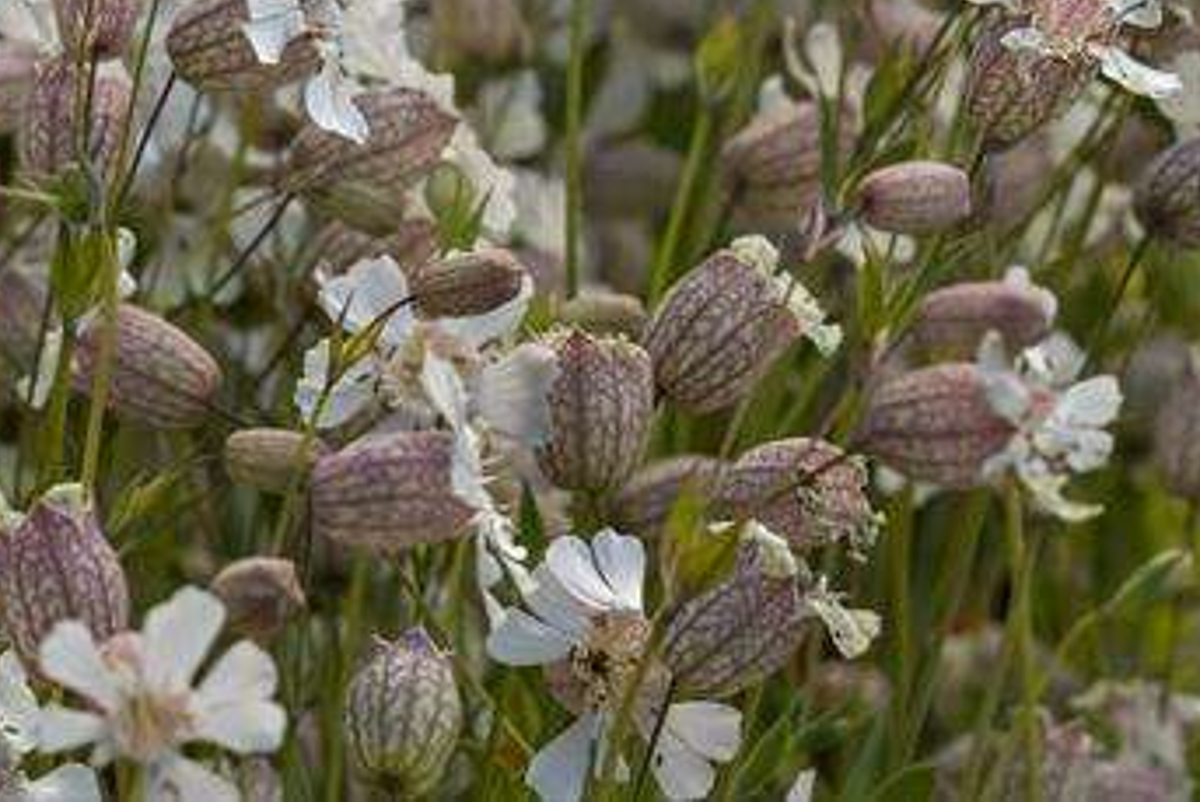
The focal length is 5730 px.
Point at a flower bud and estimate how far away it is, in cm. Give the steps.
Location: (725, 327)
Edge pixels: (666, 401), (774, 250)
Apparent span = √((774 − 666)² + (401 − 250)²) = 186 px
Real span ≈ 1.6 cm
Depth = focal length × real span / apparent span = 5730 × 1.6 / 186 = 49.3 cm
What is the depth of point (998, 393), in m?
0.497
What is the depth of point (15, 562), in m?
0.473
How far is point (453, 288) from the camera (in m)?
0.496
